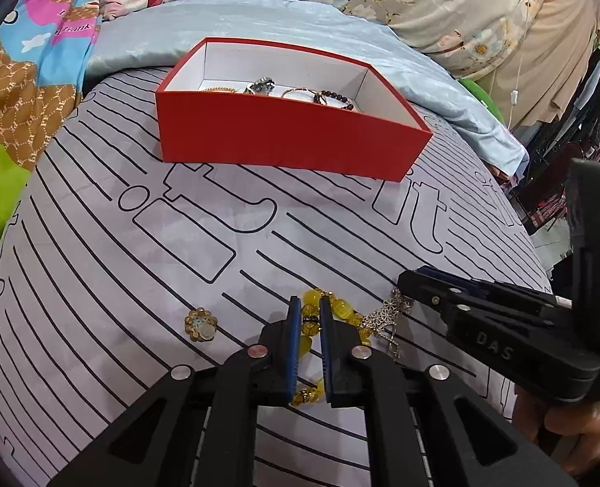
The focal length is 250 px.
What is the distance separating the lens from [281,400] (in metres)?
0.063

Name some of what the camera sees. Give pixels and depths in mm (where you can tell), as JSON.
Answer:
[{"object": "dark bead bracelet", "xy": [336, 96]}, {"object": "red box", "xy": [285, 136], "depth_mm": 178}, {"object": "yellow bead bracelet", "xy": [342, 305]}]

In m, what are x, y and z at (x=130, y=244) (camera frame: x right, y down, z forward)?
(-0.111, 0.002, 0.138)

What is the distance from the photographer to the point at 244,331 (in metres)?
0.135

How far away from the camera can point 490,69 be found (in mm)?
760

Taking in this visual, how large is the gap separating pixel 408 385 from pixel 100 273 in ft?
0.566

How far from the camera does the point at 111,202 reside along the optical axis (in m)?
0.148

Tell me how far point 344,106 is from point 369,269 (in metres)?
0.228

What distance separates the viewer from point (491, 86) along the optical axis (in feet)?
2.716

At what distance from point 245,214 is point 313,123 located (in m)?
0.083

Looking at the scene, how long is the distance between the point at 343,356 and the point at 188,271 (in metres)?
0.108

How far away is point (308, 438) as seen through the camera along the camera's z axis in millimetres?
109

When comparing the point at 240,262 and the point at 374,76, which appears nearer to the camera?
the point at 240,262

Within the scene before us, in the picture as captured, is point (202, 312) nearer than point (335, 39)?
Yes

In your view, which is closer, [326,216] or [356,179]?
[326,216]

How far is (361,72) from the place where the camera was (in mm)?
286

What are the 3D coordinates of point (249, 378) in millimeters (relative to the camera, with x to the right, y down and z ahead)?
(-15, 38, 63)

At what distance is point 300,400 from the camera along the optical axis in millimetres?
120
